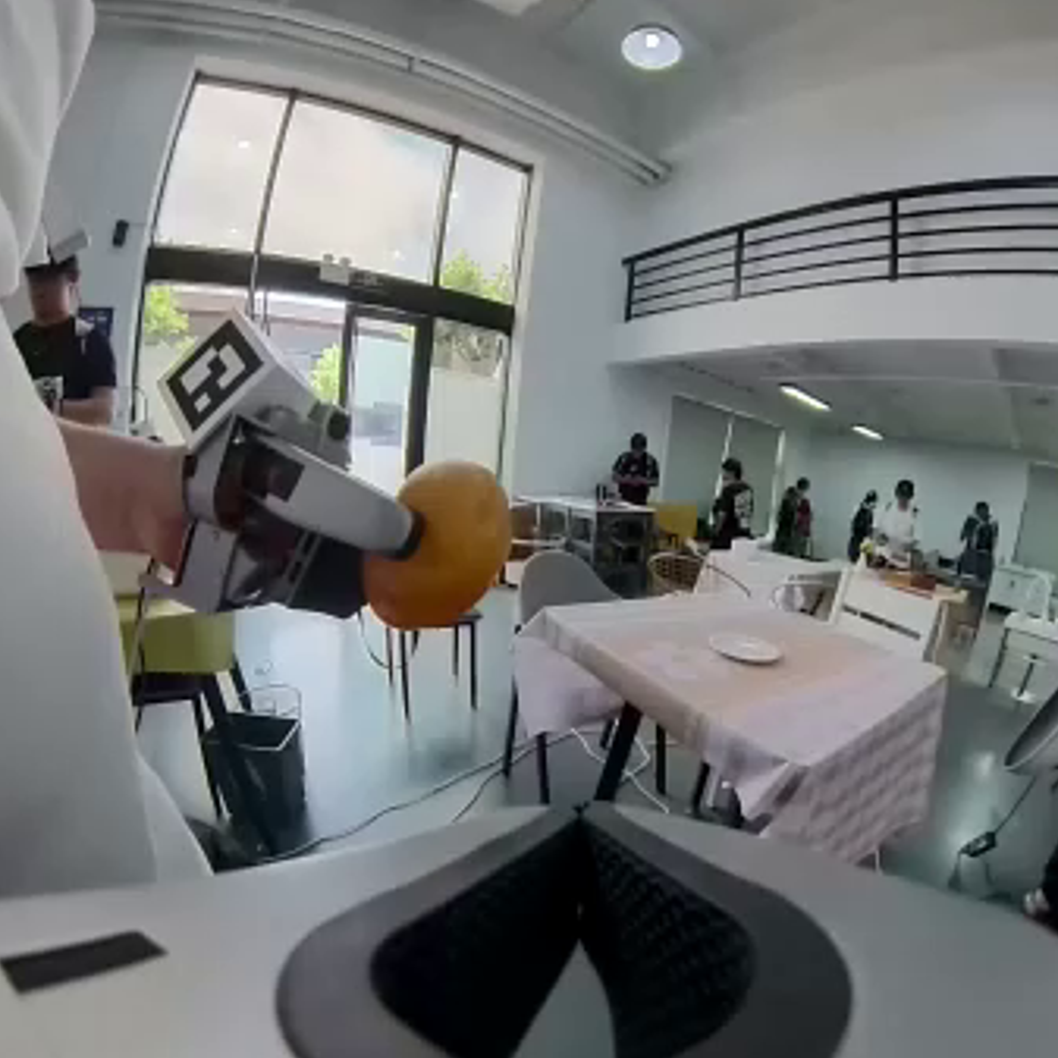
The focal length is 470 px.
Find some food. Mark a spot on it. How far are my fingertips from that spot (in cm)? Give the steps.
Where the fingertips would meet: pixel (566, 802), depth ≈ 10.7 cm
Food: pixel (437, 544), depth ≈ 21.3 cm
Forward = object depth - fingertip depth = 21.3 - 10.7 = 10.6 cm
Right of the fingertips ≈ -6.6 cm
Down from the fingertips ≈ -6.9 cm
Total distance = sqrt(forward^2 + right^2 + down^2) = sqrt(10.6^2 + (-6.6)^2 + (-6.9)^2) = 14.3 cm
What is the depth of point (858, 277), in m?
3.211
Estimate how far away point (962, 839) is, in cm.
149.9
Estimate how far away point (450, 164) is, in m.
3.795
